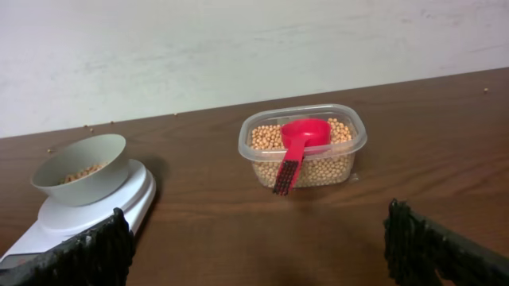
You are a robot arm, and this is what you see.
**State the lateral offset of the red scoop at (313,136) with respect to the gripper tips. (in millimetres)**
79 millimetres to the right.

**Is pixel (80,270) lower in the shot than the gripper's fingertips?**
Yes.

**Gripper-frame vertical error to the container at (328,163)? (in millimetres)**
84 millimetres down.

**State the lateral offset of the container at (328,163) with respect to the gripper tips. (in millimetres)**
91 millimetres to the right.

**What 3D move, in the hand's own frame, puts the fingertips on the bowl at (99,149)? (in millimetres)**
238 millimetres to the left, 105 millimetres down, 282 millimetres forward.

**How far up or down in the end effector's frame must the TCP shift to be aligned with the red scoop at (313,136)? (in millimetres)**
62 millimetres down.

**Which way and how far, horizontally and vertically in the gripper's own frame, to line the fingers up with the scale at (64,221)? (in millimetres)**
231 millimetres to the left, 148 millimetres down.

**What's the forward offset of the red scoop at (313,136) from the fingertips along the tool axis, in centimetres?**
23.8 centimetres.

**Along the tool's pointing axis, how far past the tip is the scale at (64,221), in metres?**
0.171 metres.

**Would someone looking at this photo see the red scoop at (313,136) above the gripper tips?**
Yes.

